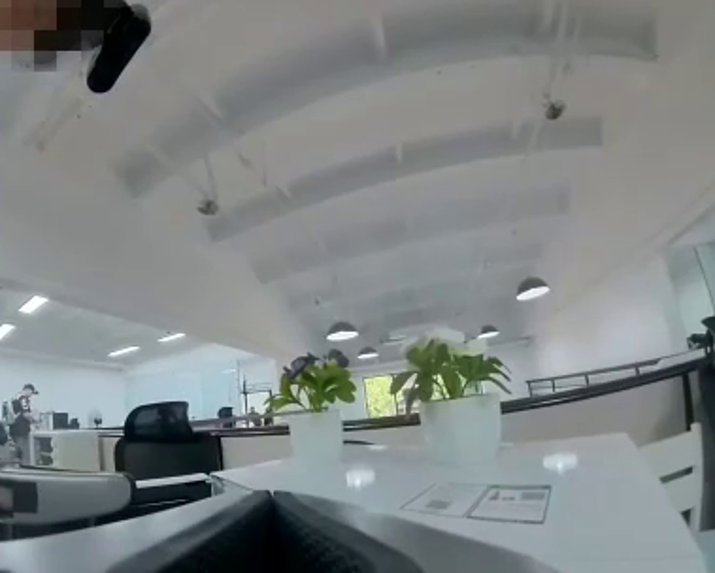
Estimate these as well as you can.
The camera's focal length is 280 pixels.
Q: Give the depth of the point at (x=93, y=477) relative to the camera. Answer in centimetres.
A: 9.6 cm
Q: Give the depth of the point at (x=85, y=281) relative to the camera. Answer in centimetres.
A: 195.9 cm
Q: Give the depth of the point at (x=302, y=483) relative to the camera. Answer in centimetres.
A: 22.1 cm
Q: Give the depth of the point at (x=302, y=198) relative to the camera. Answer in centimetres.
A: 366.2 cm
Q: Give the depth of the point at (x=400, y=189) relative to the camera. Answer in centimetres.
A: 379.2 cm
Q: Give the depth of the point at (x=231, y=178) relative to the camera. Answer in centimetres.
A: 301.6 cm
